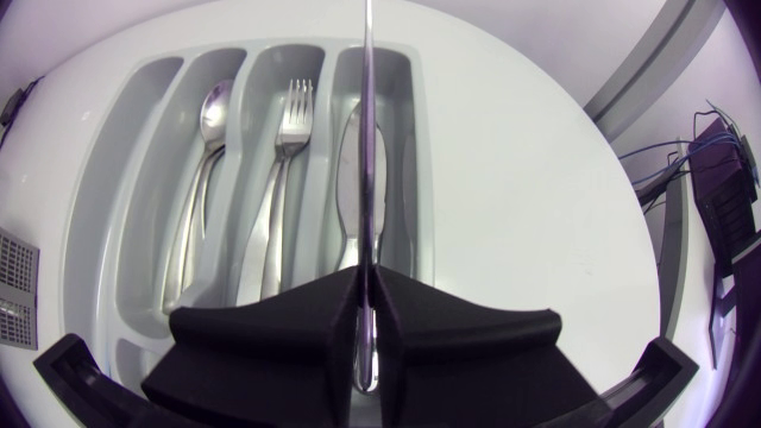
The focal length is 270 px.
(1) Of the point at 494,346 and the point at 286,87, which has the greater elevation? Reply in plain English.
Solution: It's the point at 494,346.
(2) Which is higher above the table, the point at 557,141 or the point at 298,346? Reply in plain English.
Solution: It's the point at 298,346.
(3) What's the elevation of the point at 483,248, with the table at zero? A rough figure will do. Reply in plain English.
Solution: Its height is 0 mm.
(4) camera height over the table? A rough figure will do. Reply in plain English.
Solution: The camera is at 183 mm.
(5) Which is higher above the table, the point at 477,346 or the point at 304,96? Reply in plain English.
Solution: The point at 477,346 is higher.
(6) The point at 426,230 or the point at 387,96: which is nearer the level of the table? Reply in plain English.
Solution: The point at 387,96 is lower.
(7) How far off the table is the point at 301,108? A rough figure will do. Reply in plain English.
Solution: Its height is 17 mm.
